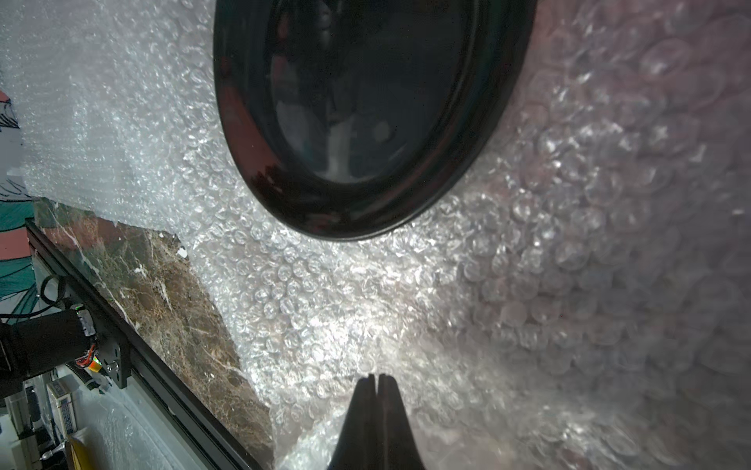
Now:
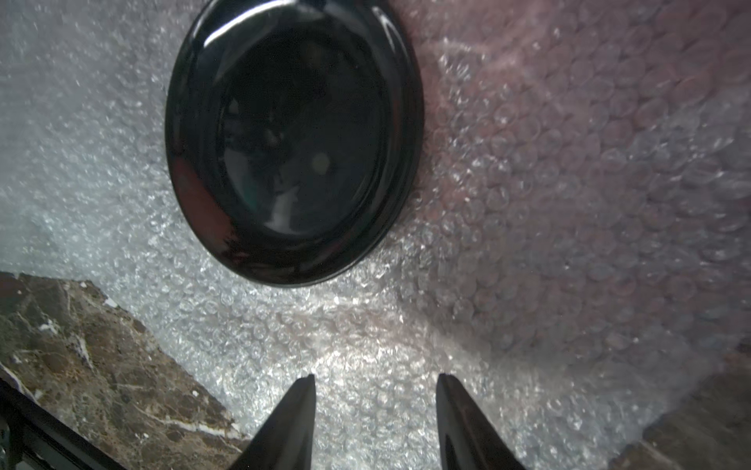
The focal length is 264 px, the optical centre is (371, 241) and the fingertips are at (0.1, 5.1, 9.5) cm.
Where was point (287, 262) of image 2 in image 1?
[319, 209]
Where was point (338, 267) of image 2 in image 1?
[373, 229]
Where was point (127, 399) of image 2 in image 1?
[197, 341]
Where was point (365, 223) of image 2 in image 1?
[406, 182]
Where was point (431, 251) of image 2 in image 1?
[490, 236]
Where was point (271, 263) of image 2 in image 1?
[303, 205]
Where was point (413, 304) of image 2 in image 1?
[451, 292]
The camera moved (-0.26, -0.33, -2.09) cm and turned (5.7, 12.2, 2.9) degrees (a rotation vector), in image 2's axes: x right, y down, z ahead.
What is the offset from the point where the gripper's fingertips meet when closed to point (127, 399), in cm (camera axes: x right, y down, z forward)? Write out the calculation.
Same point in image 1: (197, 341)
Lens distortion: small
Corrected for the turn = (197, 341) rotated by (-5.7, -12.2, -2.9) degrees = (96, 409)
Parallax in x = 96 - 127 = -31 px
Pixels from centre = 96 - 371 = -275 px
Depth = (focal length * move right - pixels from centre * move ahead) / parallax = (264 * (-0.26) - (-275) * (-2.09)) / (-31) = (-68.64 - 574.75) / (-31) = -643.39 / (-31) = 20.8 cm
Right of the camera: about -19.4 cm
Down from the camera: about 11.7 cm
Offset = (right, down, depth) - fingertips = (-19.4, 11.7, 20.8) - (0.1, 5.1, 9.5) = (-19.5, 6.6, 11.3) cm
If I closed now, would that point be between the fingertips? no
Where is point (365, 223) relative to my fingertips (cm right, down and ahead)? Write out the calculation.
Same point in image 1: (406, 182)
Lens distortion: small, but non-square pixels can throw off triangulation
Estimated depth: about 13.3 cm
Right of the camera = (x - centre x) * depth / focal length = (365 - 371) * 13.3 / 264 = -0.3 cm
Down from the camera = (y - centre y) * depth / focal length = (223 - 241) * 13.3 / 264 = -0.9 cm
Offset = (right, down, depth) - fingertips = (-0.3, -0.9, 13.3) - (0.1, 5.1, 9.5) = (-0.4, -6.0, 3.8) cm
If I closed now, would that point be between the fingertips? no
